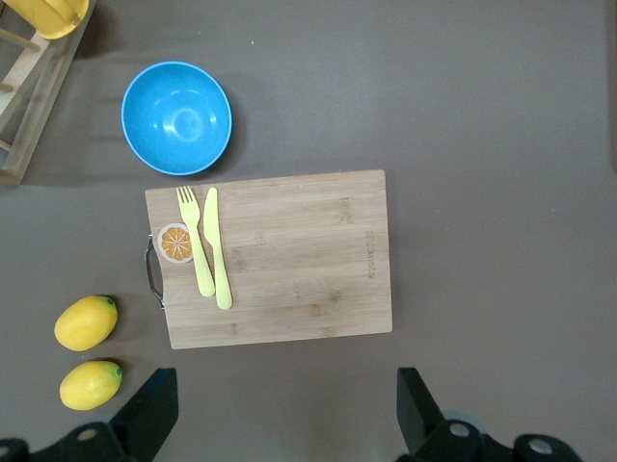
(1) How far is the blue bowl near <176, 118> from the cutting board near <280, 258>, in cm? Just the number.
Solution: 23.2
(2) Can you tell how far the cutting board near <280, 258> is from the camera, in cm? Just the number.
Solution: 52.8
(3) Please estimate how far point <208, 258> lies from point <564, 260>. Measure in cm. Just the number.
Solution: 51.8
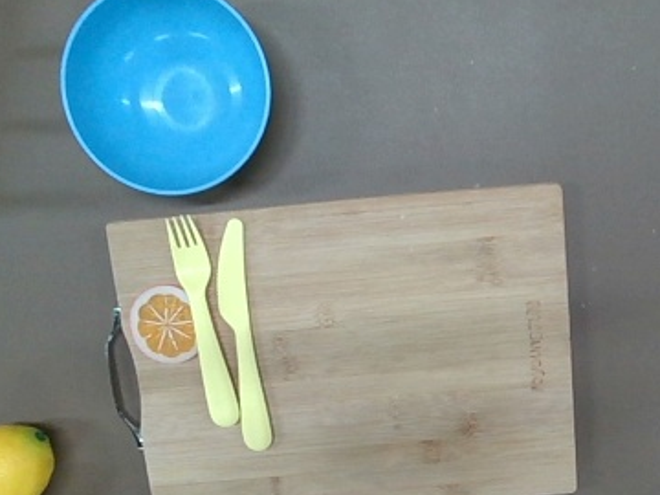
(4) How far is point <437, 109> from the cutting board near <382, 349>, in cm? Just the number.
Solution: 17.9
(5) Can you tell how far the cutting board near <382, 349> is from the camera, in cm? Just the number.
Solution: 52.3
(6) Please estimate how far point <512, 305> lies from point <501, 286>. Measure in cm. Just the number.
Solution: 1.6
